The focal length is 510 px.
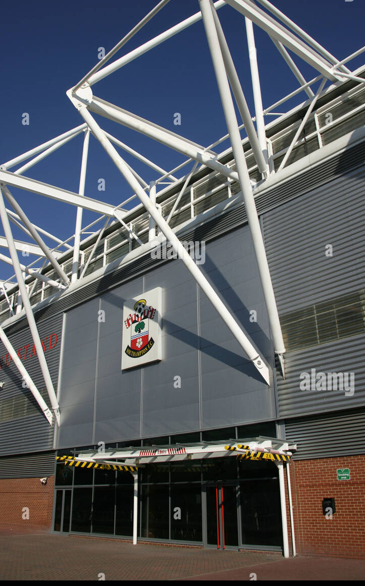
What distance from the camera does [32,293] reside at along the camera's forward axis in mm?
32063

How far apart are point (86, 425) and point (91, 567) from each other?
10547 millimetres

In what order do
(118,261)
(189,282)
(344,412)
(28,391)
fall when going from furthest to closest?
(28,391) > (118,261) > (189,282) > (344,412)

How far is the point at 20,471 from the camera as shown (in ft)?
87.3

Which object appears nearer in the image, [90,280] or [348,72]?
[348,72]

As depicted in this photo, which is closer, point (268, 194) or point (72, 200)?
point (268, 194)

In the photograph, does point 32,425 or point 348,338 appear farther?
point 32,425

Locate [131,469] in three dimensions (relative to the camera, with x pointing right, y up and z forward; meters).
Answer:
(-1.86, -6.40, 18.81)

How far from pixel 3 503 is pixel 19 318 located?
1017 centimetres

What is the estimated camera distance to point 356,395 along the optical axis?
1321cm

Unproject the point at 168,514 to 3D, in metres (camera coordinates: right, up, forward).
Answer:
(-0.49, -7.56, 17.77)

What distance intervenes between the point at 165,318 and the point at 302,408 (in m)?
7.00

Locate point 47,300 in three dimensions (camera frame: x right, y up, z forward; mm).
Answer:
(-7353, -379, 27936)

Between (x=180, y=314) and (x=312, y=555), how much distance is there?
29.1ft

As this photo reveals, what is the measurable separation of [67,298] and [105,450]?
33.5 ft

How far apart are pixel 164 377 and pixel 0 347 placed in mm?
16750

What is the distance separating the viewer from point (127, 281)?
22.4 m

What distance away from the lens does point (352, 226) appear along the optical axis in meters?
14.5

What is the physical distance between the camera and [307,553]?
13412 mm

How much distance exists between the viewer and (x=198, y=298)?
1853 cm

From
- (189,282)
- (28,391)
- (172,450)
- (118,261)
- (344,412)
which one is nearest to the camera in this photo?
(344,412)

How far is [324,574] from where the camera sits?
1035 cm
